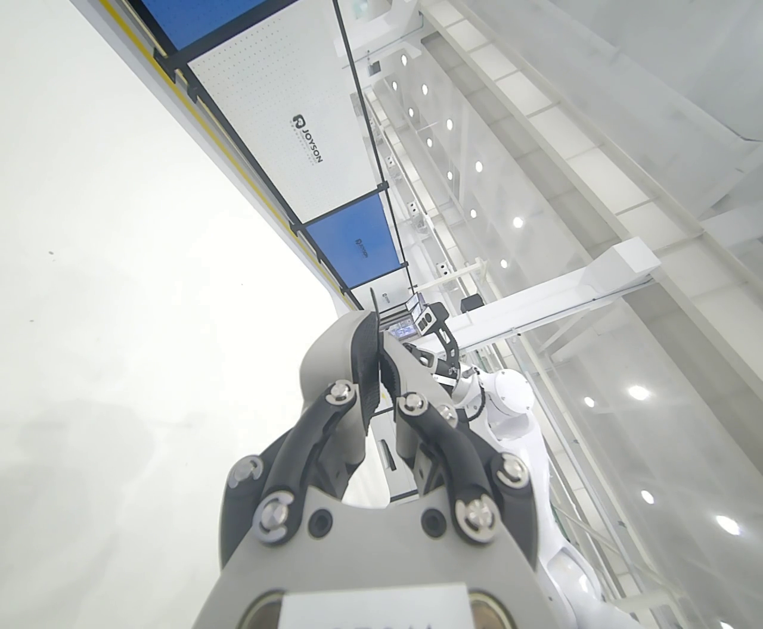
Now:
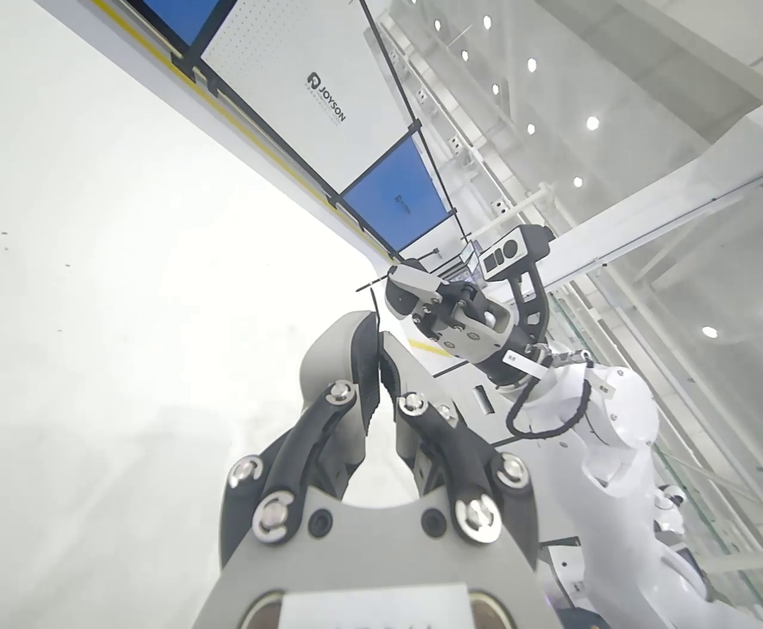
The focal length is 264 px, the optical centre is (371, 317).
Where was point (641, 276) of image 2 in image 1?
[544, 348]
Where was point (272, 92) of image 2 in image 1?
[256, 118]
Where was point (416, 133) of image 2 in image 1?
[383, 192]
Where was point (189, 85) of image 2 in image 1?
[169, 85]
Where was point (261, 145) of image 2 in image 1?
[232, 160]
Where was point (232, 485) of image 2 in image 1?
on the gripper
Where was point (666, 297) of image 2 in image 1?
[561, 368]
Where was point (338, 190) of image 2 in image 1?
[302, 220]
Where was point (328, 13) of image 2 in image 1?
[324, 75]
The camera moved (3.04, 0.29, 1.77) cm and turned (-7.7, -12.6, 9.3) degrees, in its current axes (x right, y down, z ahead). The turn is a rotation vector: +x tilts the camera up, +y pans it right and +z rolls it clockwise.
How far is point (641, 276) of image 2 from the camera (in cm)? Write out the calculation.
Match in image 1: (544, 348)
Lens distortion: small
With the camera's turn undone = (544, 348) rotated by (7.7, 12.6, -9.3) degrees = (643, 276)
Shift in x = 643 − 641 = 2 px, too small to triangulate
Depth by eye ≈ 326.0 cm
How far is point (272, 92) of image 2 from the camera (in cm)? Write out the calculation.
Match in image 1: (256, 118)
Lens distortion: small
With the camera's turn undone = (256, 118) rotated by (7.7, 12.6, -9.3) degrees = (278, 95)
Shift in x = 278 − 272 = 6 px, too small to triangulate
Depth by eye ≈ 154.7 cm
